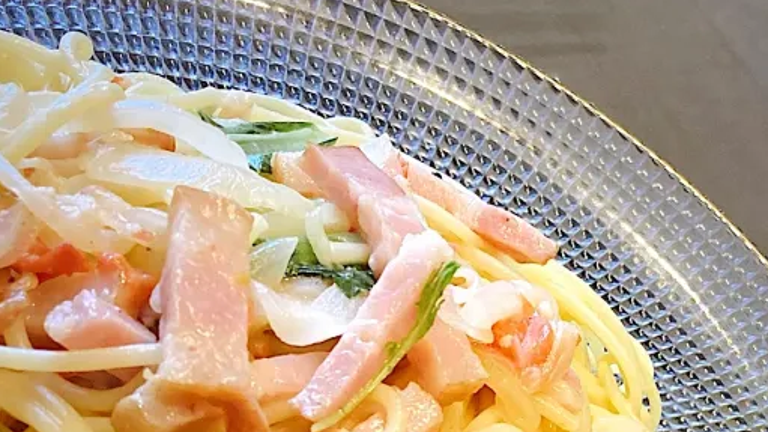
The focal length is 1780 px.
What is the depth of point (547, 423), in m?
0.318
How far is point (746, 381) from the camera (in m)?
0.362
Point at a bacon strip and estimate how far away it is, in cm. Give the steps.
Location: (199, 331)
Edges: (187, 425), (217, 196)
Span in pixels = √((217 − 187)² + (425 − 196)²) = 231 px
Physical span ≈ 3.6 cm
Depth = focal length × physical span / span in pixels = 1780 × 3.6 / 231 = 27.7 cm
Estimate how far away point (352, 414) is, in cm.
29.3
